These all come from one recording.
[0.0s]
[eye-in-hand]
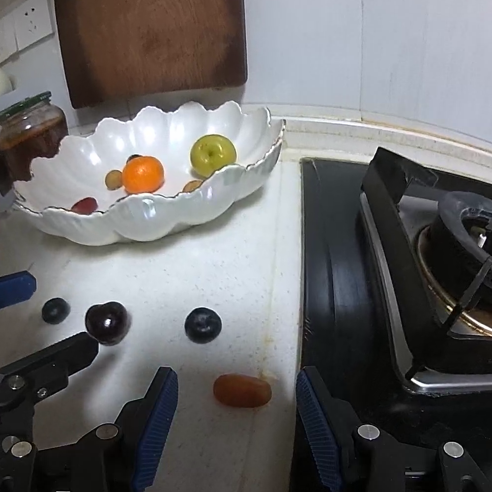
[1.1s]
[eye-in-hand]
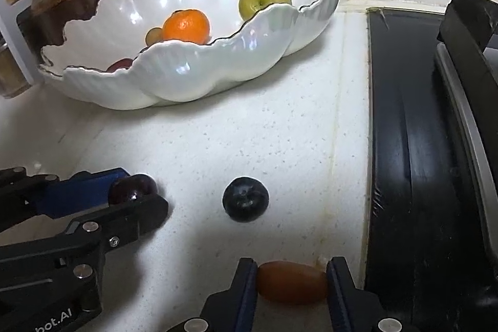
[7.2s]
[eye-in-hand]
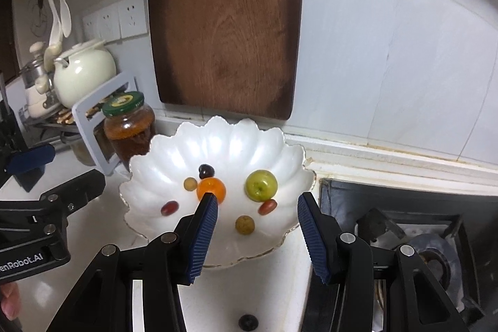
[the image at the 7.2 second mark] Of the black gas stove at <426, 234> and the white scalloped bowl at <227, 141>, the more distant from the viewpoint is the white scalloped bowl.
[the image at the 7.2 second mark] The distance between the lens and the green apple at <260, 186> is 298 millimeters.
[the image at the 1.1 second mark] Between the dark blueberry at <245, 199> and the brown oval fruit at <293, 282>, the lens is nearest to the brown oval fruit.
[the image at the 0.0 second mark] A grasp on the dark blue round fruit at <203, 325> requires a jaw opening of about 22 millimeters.
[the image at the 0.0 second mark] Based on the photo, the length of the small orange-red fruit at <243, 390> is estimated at 30 millimeters.
